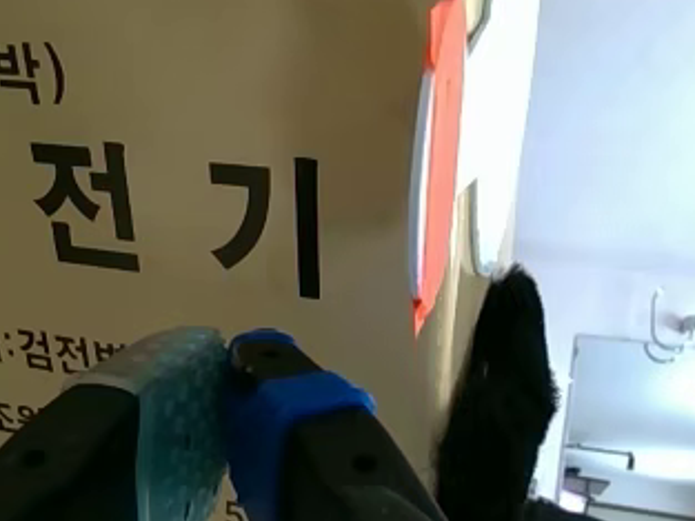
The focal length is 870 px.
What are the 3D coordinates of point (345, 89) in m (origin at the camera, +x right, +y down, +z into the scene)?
(0.000, -0.021, 0.111)

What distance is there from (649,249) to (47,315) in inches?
97.22

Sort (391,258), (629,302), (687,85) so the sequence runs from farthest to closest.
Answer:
(629,302), (687,85), (391,258)

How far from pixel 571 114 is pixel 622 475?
1.512 meters

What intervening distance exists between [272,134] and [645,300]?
2.632m

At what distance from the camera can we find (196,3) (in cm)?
11.2

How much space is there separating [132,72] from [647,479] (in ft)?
10.088

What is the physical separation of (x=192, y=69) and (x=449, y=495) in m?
0.076

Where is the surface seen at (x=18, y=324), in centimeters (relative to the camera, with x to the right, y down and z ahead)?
(-5.5, 1.1, 14.3)

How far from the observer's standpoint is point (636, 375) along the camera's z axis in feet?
8.737

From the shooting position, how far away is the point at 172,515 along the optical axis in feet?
0.353

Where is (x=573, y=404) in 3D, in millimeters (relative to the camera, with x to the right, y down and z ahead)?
(722, 464, 2785)

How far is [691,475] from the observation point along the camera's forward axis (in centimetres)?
283.1

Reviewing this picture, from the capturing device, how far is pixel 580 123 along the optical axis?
1.924 metres

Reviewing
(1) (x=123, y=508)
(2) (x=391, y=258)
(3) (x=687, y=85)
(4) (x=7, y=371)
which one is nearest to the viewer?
(1) (x=123, y=508)

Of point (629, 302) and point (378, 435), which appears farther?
point (629, 302)

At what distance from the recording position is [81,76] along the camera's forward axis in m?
0.120

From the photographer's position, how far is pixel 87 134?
0.124 m

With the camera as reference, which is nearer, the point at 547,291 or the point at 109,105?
the point at 109,105

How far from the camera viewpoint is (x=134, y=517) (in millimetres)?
96

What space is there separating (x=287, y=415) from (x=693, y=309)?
2.653 m

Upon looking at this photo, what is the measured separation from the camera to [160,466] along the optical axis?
4.06 inches

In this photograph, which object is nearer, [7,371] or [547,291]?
[7,371]
